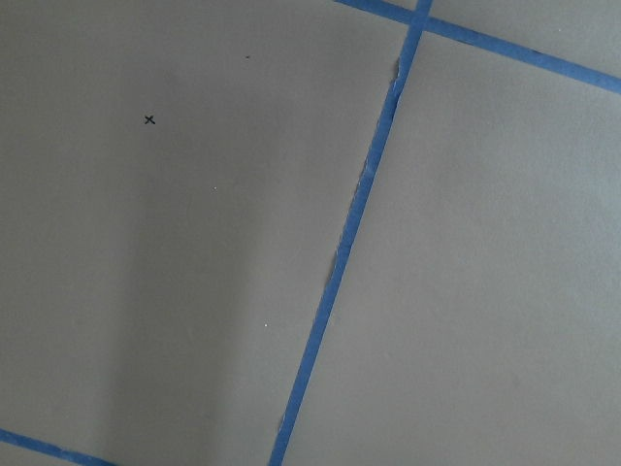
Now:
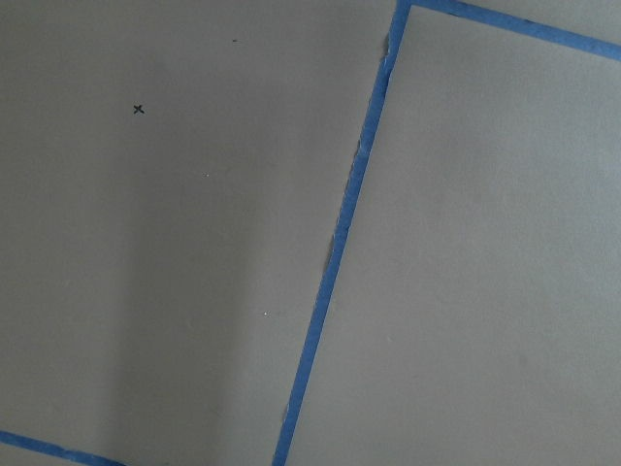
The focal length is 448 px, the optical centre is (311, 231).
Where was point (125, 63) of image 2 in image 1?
[139, 74]
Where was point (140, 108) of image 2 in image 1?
[151, 119]
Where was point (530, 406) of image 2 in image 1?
[520, 425]
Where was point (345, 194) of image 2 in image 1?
[350, 212]
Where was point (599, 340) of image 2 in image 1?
[589, 364]
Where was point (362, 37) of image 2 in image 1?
[373, 59]
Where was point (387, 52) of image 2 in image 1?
[397, 76]
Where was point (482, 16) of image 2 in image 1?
[492, 44]
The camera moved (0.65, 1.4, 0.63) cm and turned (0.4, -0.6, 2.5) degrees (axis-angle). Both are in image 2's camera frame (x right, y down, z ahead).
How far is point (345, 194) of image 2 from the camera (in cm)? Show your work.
Match in image 1: (350, 212)
Lens distortion: small
Without the rotation = (350, 212) rotated by (-0.4, 0.6, -2.5) degrees = (354, 213)
Parallax in y = 213 − 194 = 19 px
Pixels from centre = 213 − 231 = -18 px
Depth = (focal length × move down − pixels from centre × move ahead) / parallax = (448 × 1.4 − (-18) × 0.63) / 19 = (627.2 − (-11.34)) / 19 = 638.54 / 19 = 33.6 cm
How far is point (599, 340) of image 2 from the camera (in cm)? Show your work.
Match in image 1: (589, 364)
Lens distortion: small
Without the rotation = (589, 364) rotated by (-0.4, 0.6, -2.5) degrees = (602, 356)
Parallax in y = 356 − 340 = 16 px
Pixels from centre = 356 − 231 = 125 px
Depth = (focal length × move down − pixels from centre × move ahead) / parallax = (448 × 1.4 − 125 × 0.63) / 16 = (627.2 − 78.75) / 16 = 548.45 / 16 = 34.3 cm
